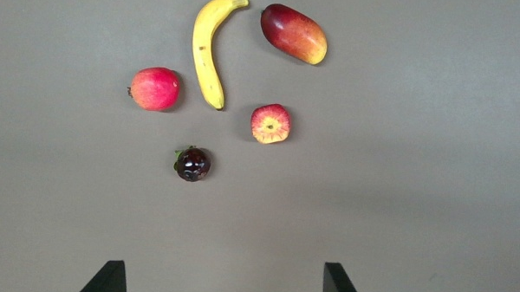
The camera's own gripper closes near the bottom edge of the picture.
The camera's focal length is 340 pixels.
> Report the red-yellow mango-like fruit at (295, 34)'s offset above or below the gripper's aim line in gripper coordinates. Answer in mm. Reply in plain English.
The gripper should go 214 mm up.
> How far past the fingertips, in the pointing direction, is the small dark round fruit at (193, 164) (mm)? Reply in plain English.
About 419 mm, forward only.
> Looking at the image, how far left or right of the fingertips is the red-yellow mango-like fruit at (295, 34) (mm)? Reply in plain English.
My estimate is 87 mm right.
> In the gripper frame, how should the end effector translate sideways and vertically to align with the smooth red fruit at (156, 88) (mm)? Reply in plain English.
Shift 134 mm left and 132 mm up.
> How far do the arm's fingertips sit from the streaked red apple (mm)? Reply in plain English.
I estimate 399 mm.
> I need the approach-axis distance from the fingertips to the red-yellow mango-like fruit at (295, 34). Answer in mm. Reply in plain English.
377 mm.
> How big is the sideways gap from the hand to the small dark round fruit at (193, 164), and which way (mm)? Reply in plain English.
80 mm left, more or less.
